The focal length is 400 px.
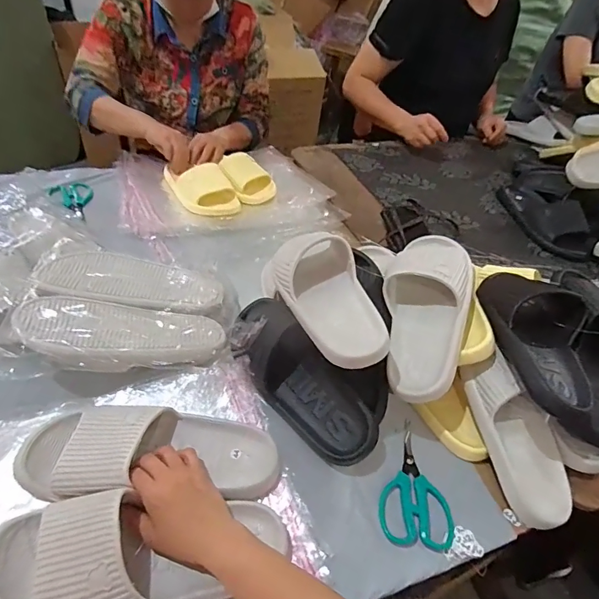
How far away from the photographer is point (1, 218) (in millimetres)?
728

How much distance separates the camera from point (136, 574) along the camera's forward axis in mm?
369

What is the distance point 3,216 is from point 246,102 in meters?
0.753

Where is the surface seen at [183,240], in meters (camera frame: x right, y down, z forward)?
(-0.227, -0.111, 0.797)

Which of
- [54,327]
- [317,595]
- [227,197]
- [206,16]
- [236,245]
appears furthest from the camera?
[206,16]

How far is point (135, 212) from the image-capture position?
2.727 feet

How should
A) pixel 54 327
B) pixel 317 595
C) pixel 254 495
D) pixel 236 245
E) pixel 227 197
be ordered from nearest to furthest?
pixel 317 595
pixel 254 495
pixel 54 327
pixel 236 245
pixel 227 197

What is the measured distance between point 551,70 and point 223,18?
131.4 centimetres

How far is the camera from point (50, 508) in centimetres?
38.0

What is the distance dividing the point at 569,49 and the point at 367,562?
6.074 feet

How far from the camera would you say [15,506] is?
1.410 ft

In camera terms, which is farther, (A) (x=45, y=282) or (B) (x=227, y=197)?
(B) (x=227, y=197)

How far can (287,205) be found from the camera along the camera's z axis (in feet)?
3.018

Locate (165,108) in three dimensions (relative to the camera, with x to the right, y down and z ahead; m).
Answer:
(-0.371, -0.515, 1.161)

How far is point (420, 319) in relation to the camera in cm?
56.2

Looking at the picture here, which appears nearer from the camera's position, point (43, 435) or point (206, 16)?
point (43, 435)

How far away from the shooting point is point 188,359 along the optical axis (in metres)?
0.543

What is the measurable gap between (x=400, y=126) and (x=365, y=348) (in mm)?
894

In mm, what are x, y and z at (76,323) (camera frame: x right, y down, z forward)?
(-291, 34, 518)

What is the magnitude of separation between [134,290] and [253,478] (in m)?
0.323

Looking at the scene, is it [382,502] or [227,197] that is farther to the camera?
[227,197]

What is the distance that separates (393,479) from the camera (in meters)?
0.489

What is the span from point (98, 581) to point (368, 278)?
0.463 metres
